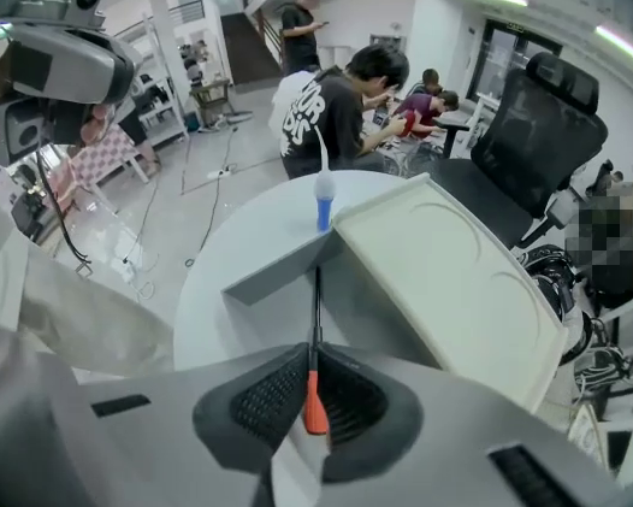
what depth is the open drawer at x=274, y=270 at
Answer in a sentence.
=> The camera is separated from the open drawer at x=274, y=270 by 16.6 cm.
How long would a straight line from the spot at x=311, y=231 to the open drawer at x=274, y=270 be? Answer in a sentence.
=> The spot at x=311, y=231 and the open drawer at x=274, y=270 sit about 10.1 cm from each other.
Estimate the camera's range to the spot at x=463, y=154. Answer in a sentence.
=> The camera sees the spot at x=463, y=154 at a depth of 164.6 cm.
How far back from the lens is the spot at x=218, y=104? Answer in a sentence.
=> The camera sees the spot at x=218, y=104 at a depth of 204.4 cm.
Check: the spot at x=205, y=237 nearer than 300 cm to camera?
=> Yep
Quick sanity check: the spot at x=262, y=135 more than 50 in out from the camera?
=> Yep
